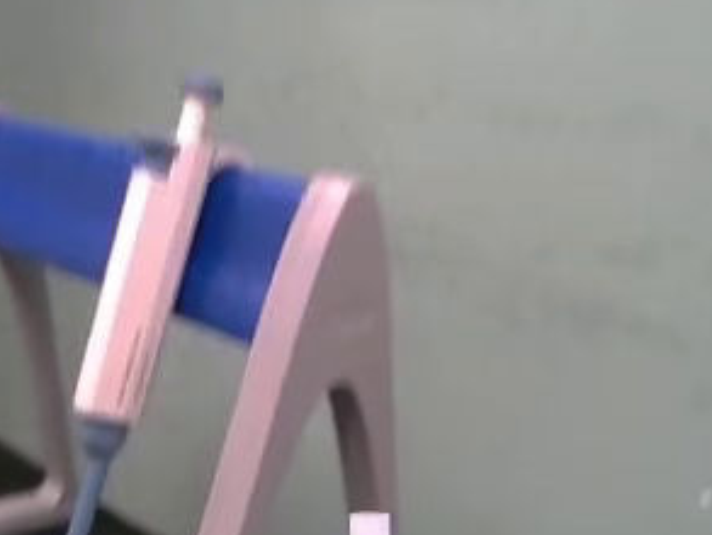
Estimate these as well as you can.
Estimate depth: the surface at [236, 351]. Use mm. roughly 937 millimeters
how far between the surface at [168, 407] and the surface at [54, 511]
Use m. roughly 0.386 meters
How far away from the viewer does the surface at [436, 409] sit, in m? roughly 0.799 meters
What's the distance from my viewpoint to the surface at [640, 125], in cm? roughly 67.5 centimeters
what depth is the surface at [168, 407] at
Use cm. roughly 101.2 centimeters
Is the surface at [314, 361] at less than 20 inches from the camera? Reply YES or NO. YES
